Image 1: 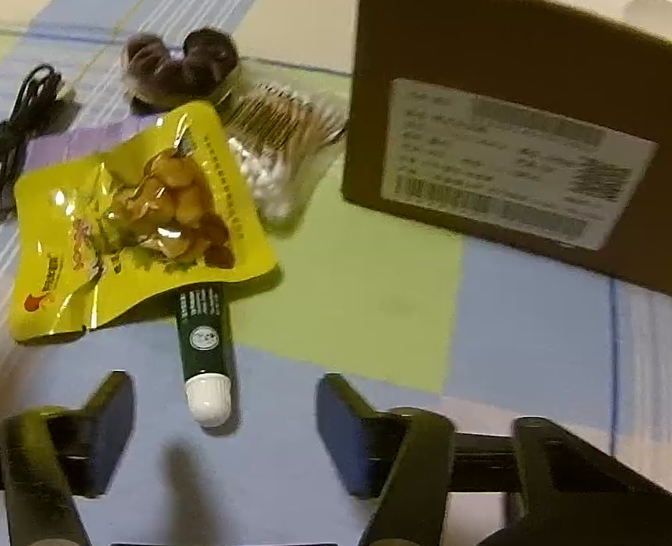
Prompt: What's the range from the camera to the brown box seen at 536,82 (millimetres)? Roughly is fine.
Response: 182

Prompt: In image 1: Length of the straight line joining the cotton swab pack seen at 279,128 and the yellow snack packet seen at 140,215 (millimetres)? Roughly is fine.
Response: 75

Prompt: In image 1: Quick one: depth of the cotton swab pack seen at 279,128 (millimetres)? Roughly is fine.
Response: 251

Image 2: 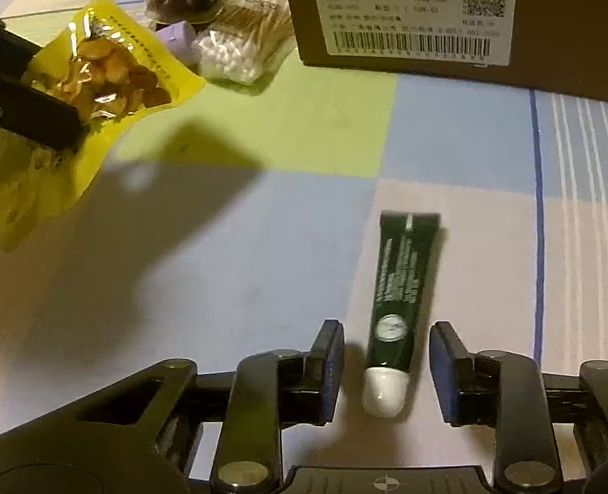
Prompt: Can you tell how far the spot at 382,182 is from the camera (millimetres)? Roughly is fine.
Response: 218

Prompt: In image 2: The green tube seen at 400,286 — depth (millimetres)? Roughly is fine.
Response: 168

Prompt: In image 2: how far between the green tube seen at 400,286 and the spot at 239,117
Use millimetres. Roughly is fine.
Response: 139

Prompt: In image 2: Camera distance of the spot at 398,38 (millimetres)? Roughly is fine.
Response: 235

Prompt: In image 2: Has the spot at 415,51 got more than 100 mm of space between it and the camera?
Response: yes

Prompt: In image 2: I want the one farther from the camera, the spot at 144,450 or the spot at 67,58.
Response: spot at 67,58

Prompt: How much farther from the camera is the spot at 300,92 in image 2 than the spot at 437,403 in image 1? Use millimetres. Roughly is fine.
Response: 50

